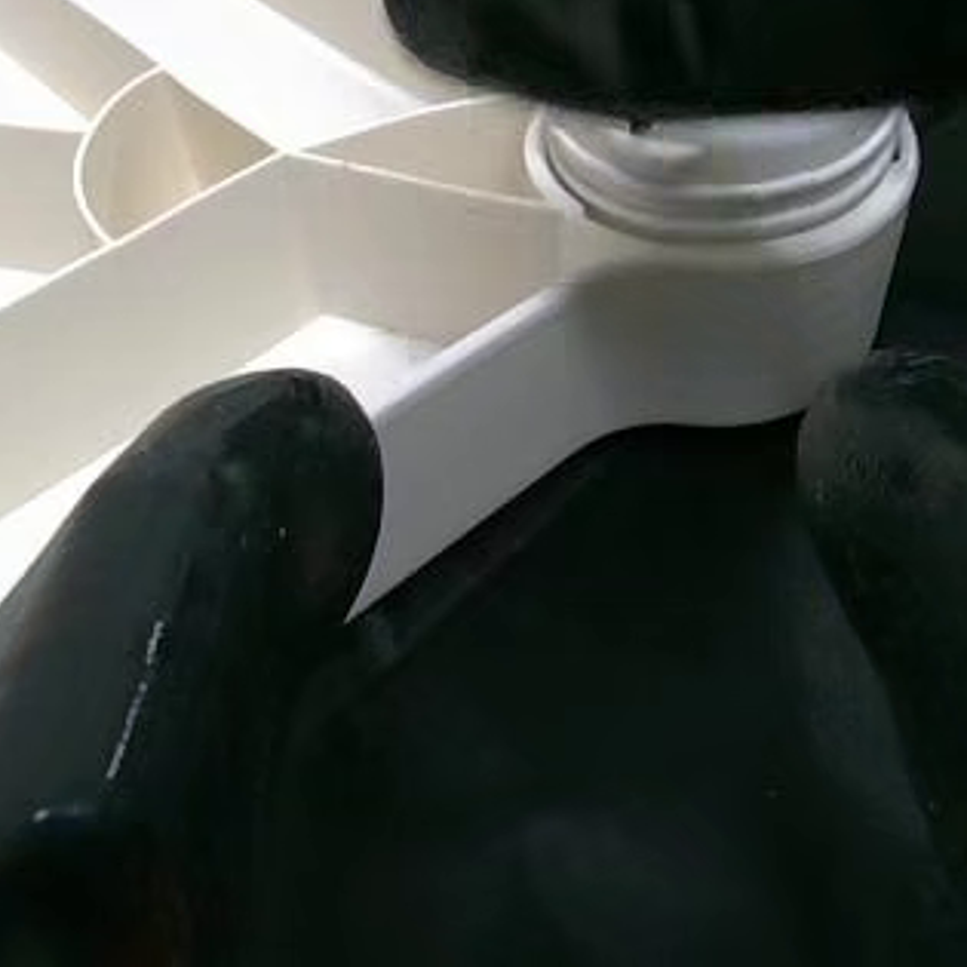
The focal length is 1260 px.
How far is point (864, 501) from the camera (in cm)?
8.8
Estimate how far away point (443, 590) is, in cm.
17.7
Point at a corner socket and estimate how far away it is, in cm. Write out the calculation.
Position in the image: (732, 210)
Opposite edges: (535, 178), (885, 178)
Span in the image = 885 - 535 = 350 px
Actual span: about 4.5 cm
Depth = focal length * actual span / span in the image = 1260 * 4.5 / 350 = 16.2 cm
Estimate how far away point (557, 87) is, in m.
0.107
